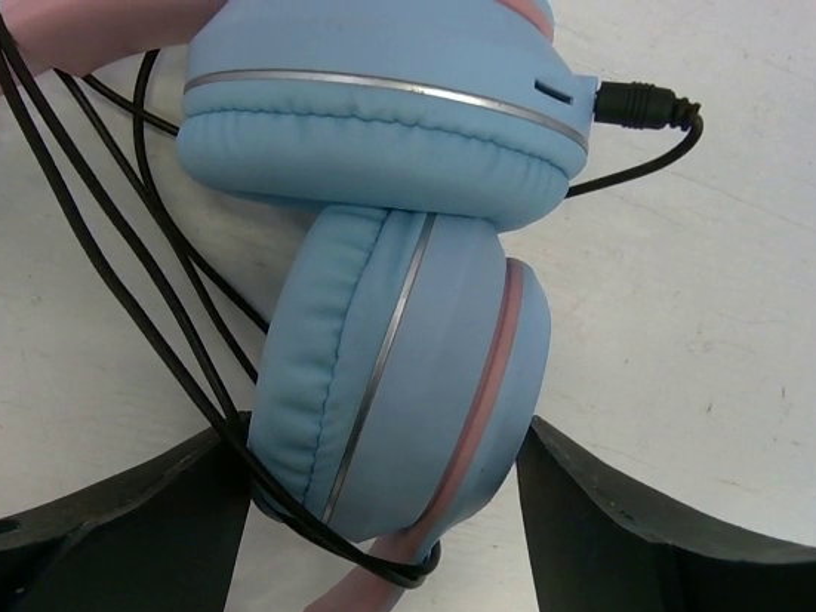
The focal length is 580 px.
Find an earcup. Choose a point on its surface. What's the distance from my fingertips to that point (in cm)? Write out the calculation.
Where the fingertips would meet: at (386, 429), depth ≈ 14.9 cm
Earcup: at (316, 141), depth ≈ 9.9 cm
Ahead = object depth - fingertip depth = 9.9 - 14.9 = -5.0 cm
Right of the fingertips ≈ -1.0 cm
Down from the fingertips ≈ -5.5 cm
Straight-line distance = sqrt(ahead^2 + right^2 + down^2) = sqrt((-5.0)^2 + (-1.0)^2 + (-5.5)^2) = 7.5 cm
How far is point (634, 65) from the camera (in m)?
0.181
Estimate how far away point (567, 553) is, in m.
0.105
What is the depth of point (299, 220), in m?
0.171
